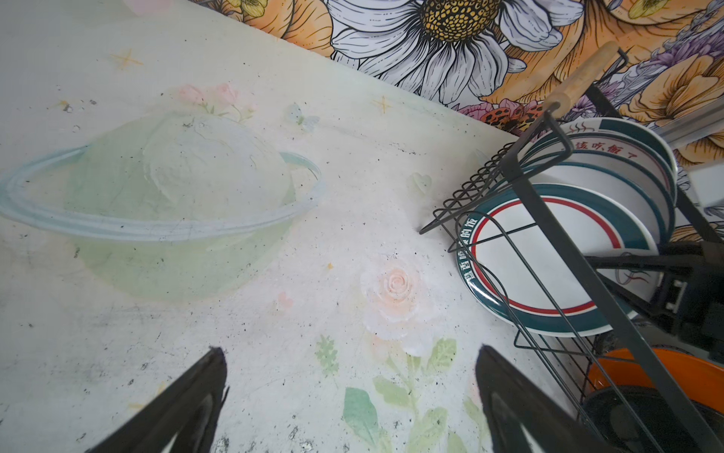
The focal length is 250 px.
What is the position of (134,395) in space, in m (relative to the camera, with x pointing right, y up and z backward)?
(-0.166, -0.126, -0.193)

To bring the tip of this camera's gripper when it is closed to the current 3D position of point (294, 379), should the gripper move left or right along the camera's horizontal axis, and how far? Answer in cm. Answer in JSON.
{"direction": "left", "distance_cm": 5.3}

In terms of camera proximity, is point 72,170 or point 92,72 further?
point 92,72

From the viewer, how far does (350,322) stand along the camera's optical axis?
274 mm

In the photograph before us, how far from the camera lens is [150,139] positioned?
10.20 inches

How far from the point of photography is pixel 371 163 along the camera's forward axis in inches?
14.25

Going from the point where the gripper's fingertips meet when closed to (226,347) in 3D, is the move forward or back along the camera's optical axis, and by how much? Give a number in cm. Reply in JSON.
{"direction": "forward", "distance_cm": 13.1}

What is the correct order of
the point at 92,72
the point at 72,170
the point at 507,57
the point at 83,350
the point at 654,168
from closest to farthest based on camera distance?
1. the point at 83,350
2. the point at 72,170
3. the point at 92,72
4. the point at 654,168
5. the point at 507,57

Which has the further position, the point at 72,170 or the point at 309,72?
the point at 309,72

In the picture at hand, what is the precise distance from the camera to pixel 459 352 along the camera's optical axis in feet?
1.02

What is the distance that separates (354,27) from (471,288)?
1.256 ft

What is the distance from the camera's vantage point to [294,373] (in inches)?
9.38

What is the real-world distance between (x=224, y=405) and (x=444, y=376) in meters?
0.23

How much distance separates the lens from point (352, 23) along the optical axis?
0.36 meters

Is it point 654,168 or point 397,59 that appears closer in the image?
point 654,168

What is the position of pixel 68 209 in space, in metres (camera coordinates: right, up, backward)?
(-0.238, 0.006, -0.213)

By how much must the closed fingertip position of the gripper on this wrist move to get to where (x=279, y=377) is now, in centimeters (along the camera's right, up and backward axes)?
(-6.7, -8.5, -13.9)

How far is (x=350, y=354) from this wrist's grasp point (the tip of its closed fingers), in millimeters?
188

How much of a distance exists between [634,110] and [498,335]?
531mm

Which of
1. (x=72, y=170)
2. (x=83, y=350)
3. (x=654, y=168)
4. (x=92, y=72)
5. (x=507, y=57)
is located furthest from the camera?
(x=507, y=57)

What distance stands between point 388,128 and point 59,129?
369 mm

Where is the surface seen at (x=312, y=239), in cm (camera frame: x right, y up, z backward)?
(-4.7, -2.3, -29.0)

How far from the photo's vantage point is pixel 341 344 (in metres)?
0.26

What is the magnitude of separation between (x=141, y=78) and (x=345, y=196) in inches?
10.02

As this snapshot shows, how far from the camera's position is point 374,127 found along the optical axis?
38.9 cm

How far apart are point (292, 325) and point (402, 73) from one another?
403mm

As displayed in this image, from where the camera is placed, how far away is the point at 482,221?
1.009 ft
